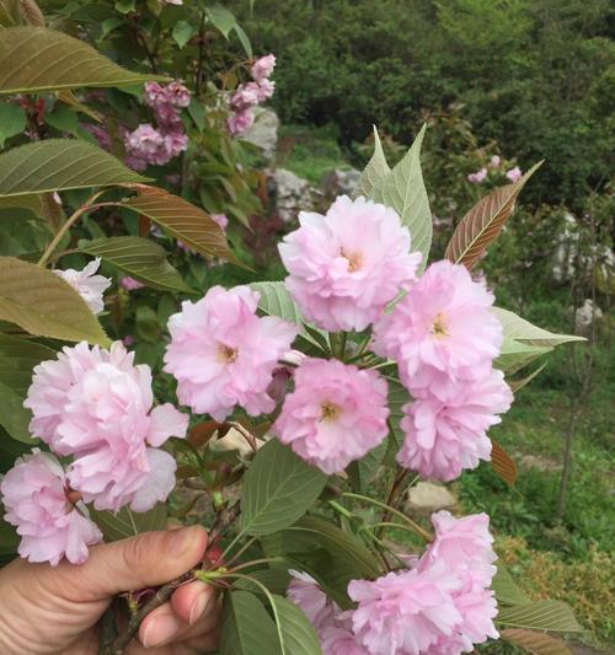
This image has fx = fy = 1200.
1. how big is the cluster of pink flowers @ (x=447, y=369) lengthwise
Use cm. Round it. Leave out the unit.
8
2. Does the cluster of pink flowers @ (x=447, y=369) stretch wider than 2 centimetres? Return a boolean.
true
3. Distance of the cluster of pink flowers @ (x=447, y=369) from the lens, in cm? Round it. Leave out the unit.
44
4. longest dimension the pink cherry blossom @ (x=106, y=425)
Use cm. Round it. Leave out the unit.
7
